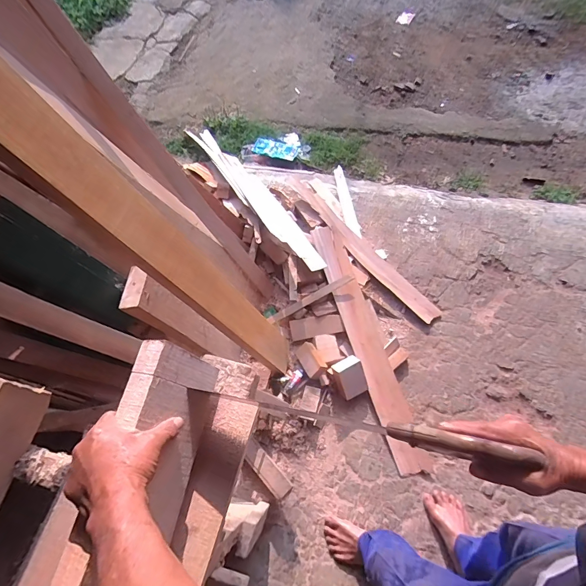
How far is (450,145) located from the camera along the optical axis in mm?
1872

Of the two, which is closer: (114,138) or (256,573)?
(114,138)

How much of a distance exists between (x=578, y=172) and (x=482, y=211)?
64.9cm

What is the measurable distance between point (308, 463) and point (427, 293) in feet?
2.557

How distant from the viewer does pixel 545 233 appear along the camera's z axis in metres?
1.500

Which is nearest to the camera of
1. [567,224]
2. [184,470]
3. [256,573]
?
[184,470]

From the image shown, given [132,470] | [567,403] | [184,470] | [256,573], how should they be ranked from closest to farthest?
[132,470], [184,470], [256,573], [567,403]

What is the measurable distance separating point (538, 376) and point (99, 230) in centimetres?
141.8

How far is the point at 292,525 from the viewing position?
1.110 meters

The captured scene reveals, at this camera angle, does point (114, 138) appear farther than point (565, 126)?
No

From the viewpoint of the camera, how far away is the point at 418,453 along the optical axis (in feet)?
3.858

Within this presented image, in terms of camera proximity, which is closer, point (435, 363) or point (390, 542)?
point (390, 542)

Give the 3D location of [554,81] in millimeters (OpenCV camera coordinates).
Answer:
(1562, -1264, 2116)

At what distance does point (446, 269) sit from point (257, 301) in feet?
2.541

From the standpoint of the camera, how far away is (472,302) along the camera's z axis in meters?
1.404

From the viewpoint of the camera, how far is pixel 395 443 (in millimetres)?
1190

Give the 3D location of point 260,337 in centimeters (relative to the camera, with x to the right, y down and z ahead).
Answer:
(-10.2, 14.0, 115.4)

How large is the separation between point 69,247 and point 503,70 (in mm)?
2610

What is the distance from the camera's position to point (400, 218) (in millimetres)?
1578

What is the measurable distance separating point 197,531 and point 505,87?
2.657 meters

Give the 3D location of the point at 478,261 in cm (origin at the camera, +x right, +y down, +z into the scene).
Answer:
(76.7, -13.3, 146.4)

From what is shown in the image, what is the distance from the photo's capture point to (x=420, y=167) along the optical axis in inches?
72.13

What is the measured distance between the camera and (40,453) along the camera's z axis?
0.702 m
